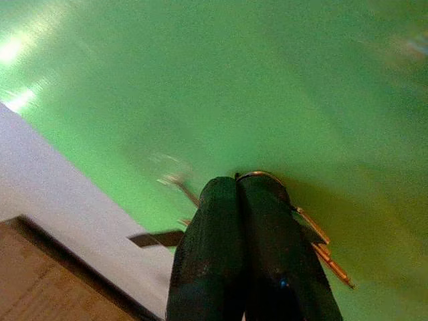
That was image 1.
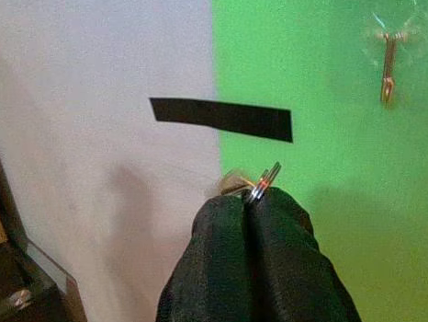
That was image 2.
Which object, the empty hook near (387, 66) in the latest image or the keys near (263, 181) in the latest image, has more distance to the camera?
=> the empty hook
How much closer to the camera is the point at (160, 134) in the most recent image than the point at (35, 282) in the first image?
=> 0.296 m
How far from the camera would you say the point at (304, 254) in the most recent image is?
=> 0.067 m
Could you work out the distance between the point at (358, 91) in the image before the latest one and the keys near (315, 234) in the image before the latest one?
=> 0.055 m
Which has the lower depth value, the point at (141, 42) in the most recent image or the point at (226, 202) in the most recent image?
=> the point at (226, 202) in the most recent image
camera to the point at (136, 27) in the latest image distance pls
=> 0.253 m
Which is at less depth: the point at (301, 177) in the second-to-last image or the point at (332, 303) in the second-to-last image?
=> the point at (332, 303) in the second-to-last image
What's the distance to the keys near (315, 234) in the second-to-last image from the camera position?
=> 0.099 m
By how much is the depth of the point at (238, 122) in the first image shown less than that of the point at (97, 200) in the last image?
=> 0.305 m
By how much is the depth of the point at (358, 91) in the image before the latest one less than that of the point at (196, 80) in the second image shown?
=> 0.159 m
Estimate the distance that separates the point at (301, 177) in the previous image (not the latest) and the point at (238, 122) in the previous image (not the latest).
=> 0.029 m
